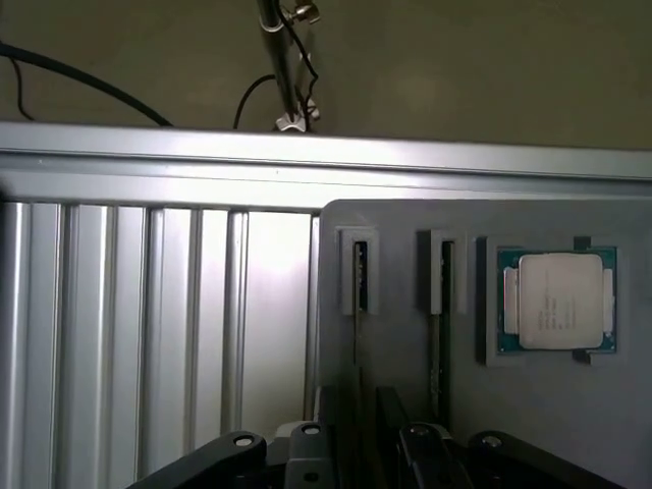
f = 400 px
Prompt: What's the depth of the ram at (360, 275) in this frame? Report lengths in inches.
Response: 6.6 inches.

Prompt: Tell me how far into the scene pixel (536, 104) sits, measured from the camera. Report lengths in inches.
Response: 41.5 inches.

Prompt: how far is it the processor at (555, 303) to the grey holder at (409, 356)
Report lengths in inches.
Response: 2.7 inches.

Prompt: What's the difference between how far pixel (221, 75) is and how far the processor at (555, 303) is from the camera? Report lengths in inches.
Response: 33.3 inches.

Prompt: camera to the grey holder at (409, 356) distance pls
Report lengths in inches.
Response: 7.3 inches.

